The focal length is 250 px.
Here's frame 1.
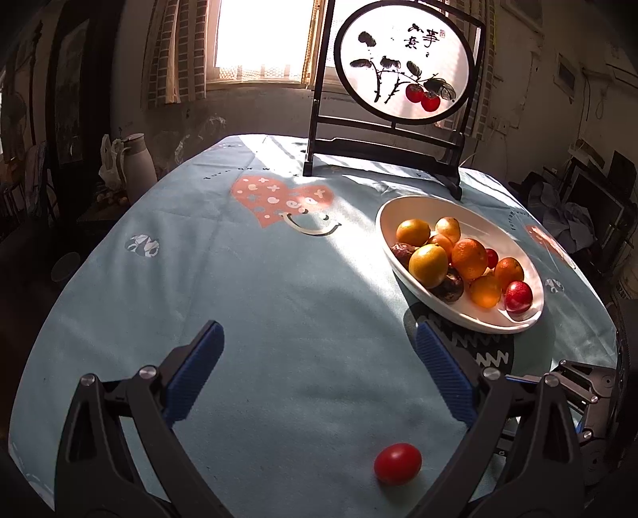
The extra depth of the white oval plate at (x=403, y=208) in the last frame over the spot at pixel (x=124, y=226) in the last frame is 93mm.
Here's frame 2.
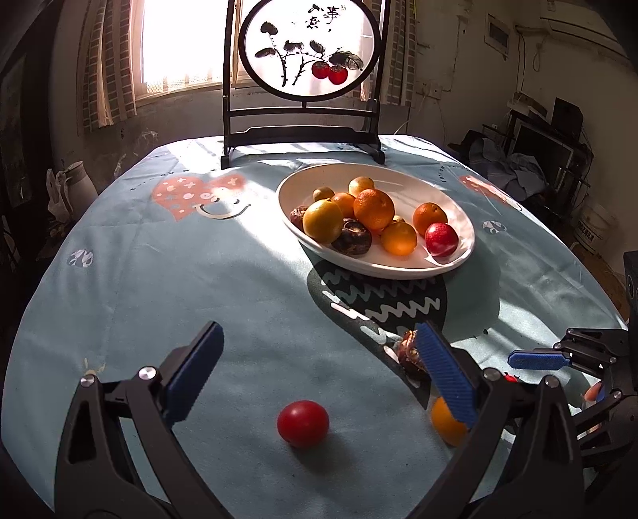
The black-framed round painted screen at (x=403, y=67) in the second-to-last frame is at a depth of 379mm.
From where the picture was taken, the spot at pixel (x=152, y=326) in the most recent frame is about 169mm away.
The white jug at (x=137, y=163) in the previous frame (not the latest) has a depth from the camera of 661mm.
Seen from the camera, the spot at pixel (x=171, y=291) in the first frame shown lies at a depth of 201mm.
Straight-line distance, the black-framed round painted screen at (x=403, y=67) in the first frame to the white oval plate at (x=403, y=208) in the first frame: 326mm.
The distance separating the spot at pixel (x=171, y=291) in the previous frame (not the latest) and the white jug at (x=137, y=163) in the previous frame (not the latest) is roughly 778mm.
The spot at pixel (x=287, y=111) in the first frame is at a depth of 969mm.
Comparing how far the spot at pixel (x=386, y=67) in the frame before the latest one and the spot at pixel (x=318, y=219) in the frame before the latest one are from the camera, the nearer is the spot at pixel (x=318, y=219) in the frame before the latest one.
